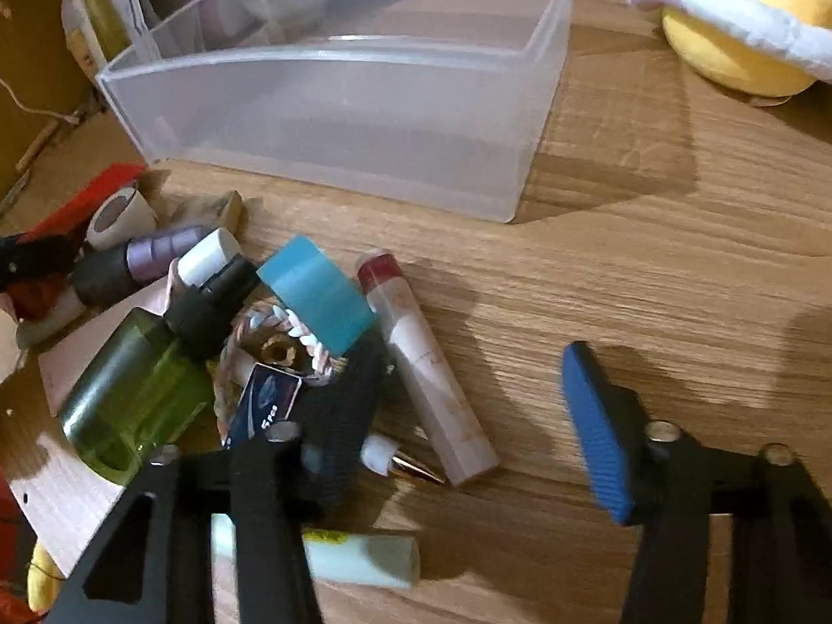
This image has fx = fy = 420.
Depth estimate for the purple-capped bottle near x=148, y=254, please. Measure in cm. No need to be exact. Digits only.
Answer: 14
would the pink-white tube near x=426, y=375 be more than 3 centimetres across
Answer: no
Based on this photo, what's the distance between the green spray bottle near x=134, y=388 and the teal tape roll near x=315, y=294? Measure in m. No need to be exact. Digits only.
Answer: 0.07
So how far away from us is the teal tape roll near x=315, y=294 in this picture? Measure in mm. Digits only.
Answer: 112
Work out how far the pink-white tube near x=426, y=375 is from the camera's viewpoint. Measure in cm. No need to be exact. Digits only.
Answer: 12
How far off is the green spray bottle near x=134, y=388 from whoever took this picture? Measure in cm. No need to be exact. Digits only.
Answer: 9
